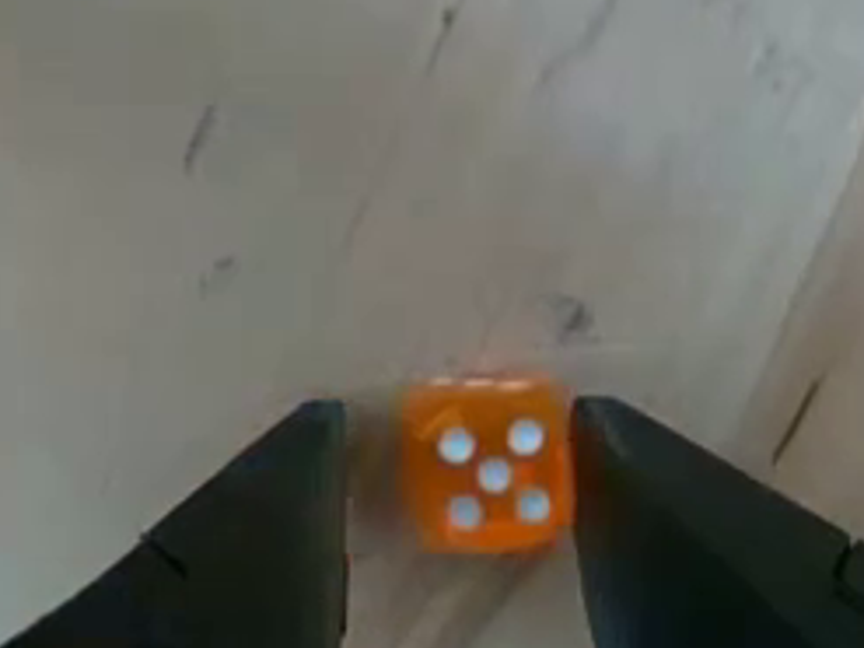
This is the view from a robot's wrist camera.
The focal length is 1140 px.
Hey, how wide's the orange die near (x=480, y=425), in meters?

0.015 m

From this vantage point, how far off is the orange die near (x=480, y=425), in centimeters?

10.2 cm

